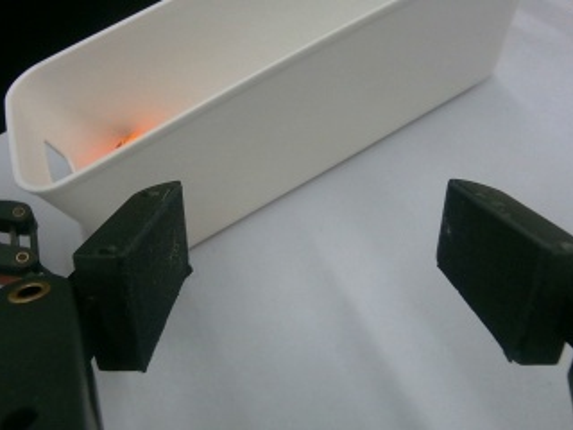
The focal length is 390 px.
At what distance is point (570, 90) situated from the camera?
242 millimetres

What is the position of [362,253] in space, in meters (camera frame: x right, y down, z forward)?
(0.042, 0.021, 0.216)

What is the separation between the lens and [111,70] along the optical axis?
0.752 ft

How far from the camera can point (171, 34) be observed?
0.231m

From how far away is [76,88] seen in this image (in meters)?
0.228

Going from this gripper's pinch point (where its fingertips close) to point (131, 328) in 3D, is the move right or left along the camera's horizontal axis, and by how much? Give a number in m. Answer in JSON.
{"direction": "left", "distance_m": 0.038}

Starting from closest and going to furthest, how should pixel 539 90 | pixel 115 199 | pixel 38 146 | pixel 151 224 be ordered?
pixel 151 224 → pixel 115 199 → pixel 38 146 → pixel 539 90

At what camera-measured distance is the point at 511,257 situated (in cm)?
7.8

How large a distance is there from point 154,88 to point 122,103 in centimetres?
2.2

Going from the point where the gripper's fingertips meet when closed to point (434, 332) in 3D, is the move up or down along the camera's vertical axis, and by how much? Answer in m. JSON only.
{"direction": "down", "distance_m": 0.050}

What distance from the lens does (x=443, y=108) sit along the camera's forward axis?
0.846 feet

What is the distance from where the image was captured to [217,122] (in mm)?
174

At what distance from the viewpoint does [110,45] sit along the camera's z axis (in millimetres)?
220

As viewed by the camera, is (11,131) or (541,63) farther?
(541,63)

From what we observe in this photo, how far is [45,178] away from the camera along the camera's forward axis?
0.604ft

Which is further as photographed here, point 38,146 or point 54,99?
point 54,99

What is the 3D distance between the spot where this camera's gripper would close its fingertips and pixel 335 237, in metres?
0.115

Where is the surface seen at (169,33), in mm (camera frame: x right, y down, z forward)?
(-70, -108, 230)

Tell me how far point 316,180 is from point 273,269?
65 millimetres

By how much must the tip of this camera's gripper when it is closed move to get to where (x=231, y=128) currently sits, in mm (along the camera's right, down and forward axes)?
(-34, -47, 69)

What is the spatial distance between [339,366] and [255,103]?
130 mm

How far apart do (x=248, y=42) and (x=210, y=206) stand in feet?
0.388

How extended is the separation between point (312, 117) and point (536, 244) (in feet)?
0.478

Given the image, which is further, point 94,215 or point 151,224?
point 94,215

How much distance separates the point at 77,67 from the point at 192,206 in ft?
0.347

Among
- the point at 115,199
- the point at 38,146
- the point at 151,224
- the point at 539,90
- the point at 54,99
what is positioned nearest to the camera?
the point at 151,224

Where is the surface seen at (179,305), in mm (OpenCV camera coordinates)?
(-61, 52, 224)
